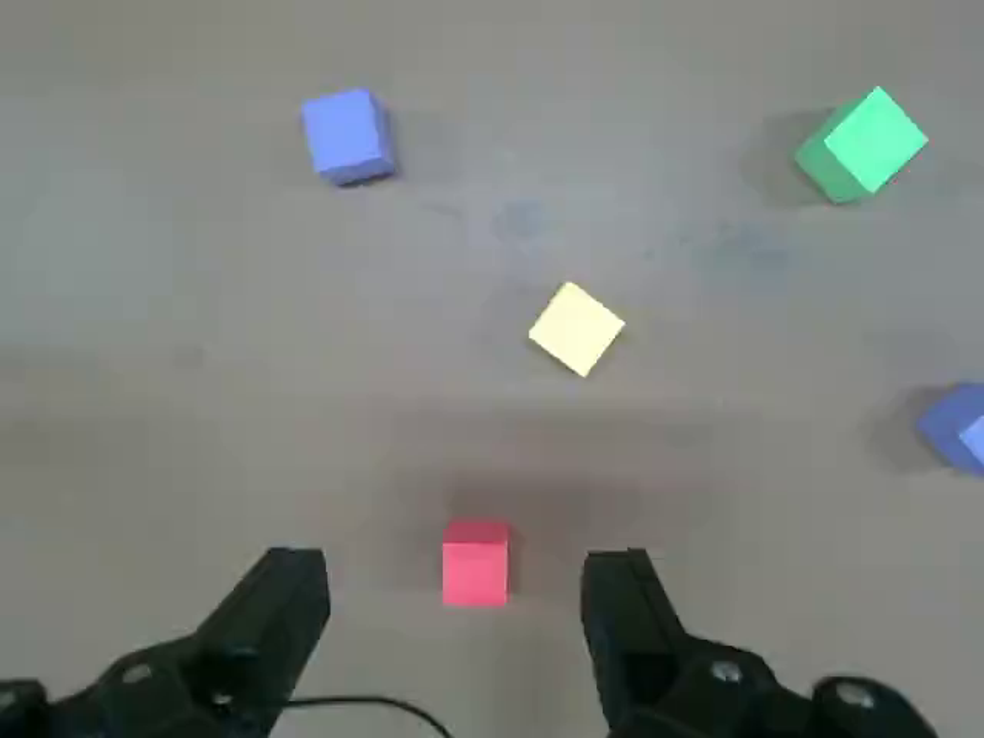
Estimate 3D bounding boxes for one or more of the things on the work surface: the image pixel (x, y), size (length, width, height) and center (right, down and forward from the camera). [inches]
- green cube: [867, 139], [2.7, 2.7, 2.5], [12.1, -7.4, 20.0] in
- blue cube: [349, 142], [2.7, 2.7, 2.3], [-4.8, -8.0, 21.0] in
- red cube: [475, 557], [2.6, 2.3, 2.4], [-0.6, 7.2, 22.6] in

